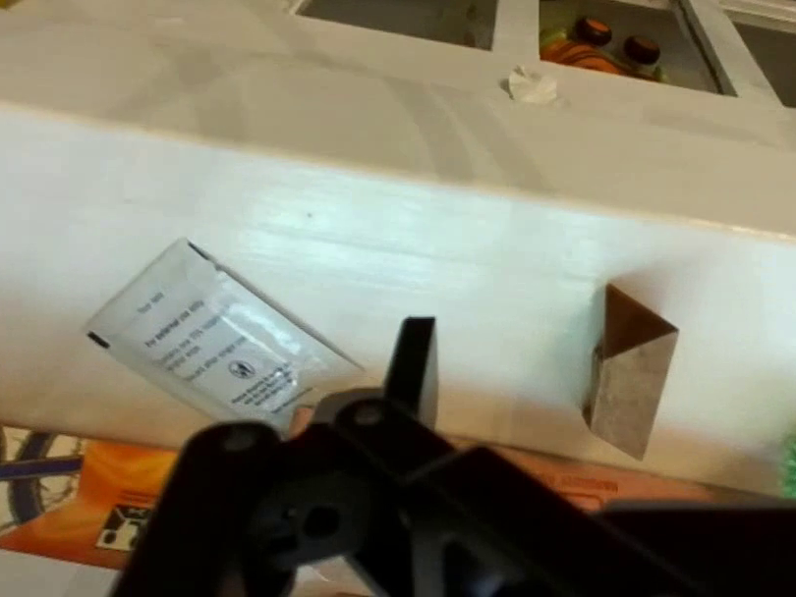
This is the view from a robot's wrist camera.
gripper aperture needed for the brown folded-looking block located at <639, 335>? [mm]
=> 23 mm.
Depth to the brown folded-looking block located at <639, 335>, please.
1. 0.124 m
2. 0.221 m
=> 2
